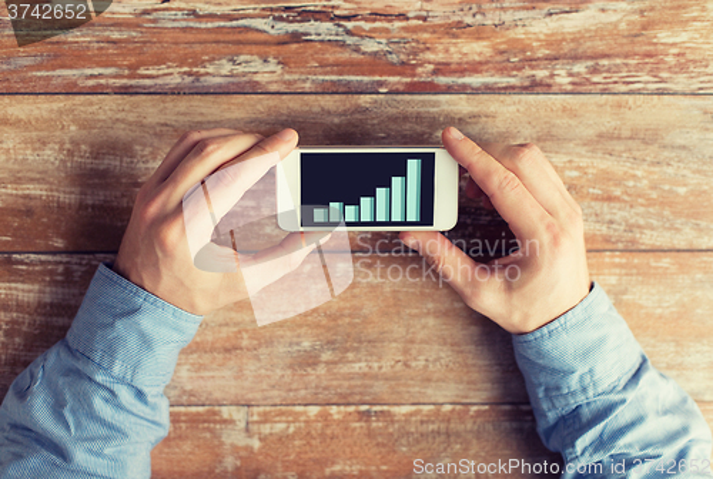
the white smartphone located at x=367, y=188 measured width: 57 millimetres
true length of the white smartphone located at x=367, y=188: 123 millimetres
the white smartphone located at x=367, y=188 depth: 395 millimetres
